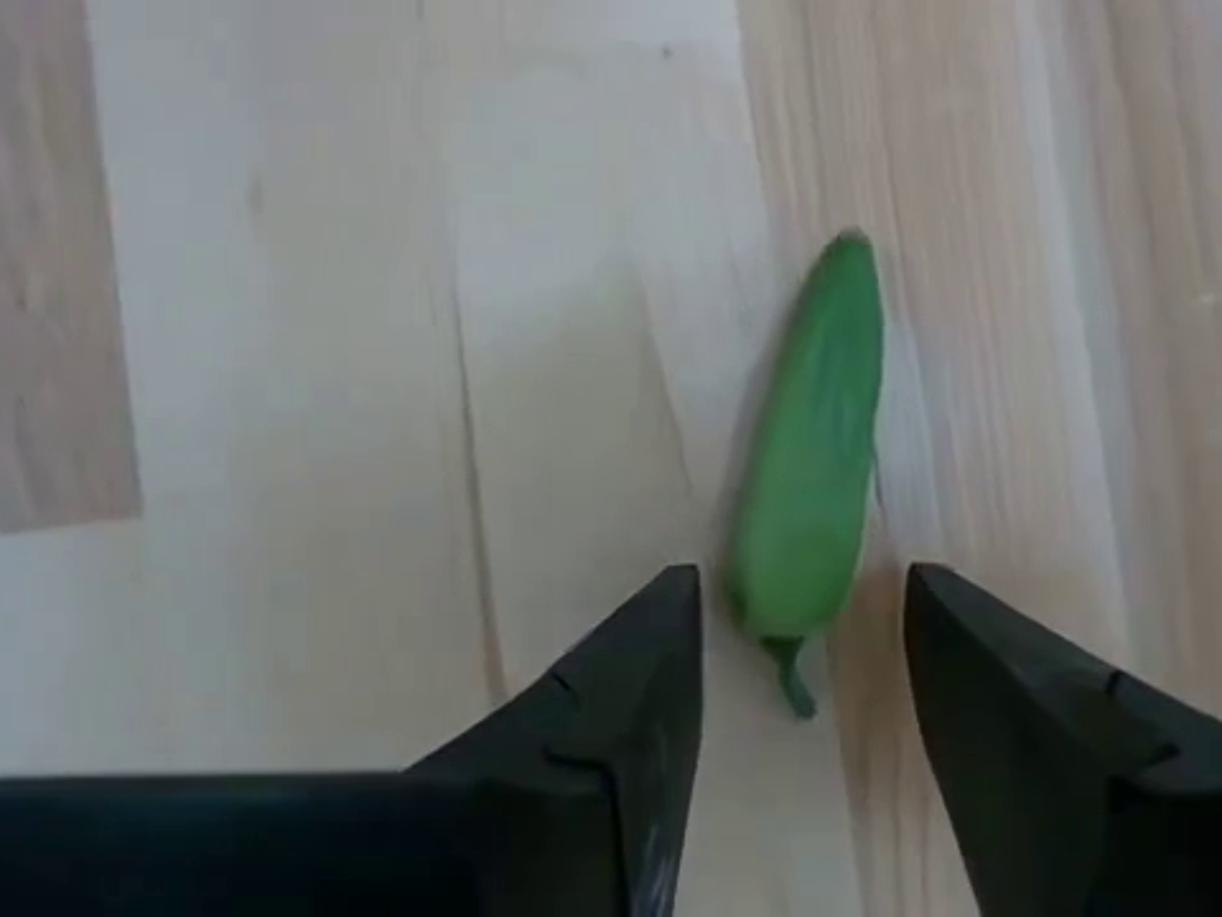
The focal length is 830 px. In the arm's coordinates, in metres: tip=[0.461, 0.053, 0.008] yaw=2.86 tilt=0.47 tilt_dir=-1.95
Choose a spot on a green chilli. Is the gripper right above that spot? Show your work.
Green chilli: pixel (810, 472)
Going straight down, the gripper lands at: (805, 604)
Gap right in the image ≈ 0.000 m
Gap up in the image ≈ 0.017 m
Image right, in the arm's axes = (cos(yaw), sin(yaw)) = (cos(2.86), sin(2.86)) = (-0.961, 0.278)
Image up, in the arm's axes = (-sin(yaw), cos(yaw)) = (-0.278, -0.961)
Move = gap right × image right + gap up × image up = 0.000 × (-0.961, 0.278) + 0.017 × (-0.278, -0.961) = (-0.005, -0.016) m
Goal = tip + move = (0.461, 0.053) + (-0.005, -0.016) = (0.456, 0.037) m
Distance to move = √((-0.005)² + (-0.016)²) = 0.017 m
Lined up (within 0.02 m)? 0.017 < 0.02, so yes
